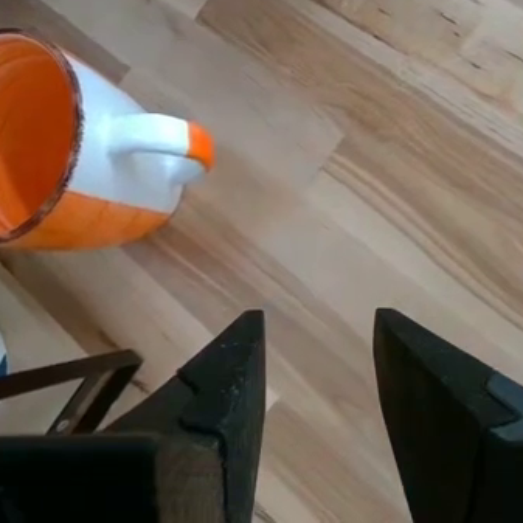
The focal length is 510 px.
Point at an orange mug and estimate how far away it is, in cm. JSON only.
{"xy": [25, 142], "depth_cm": 24.8}
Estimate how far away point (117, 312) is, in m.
0.294
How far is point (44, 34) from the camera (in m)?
0.333
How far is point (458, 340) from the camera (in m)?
0.234
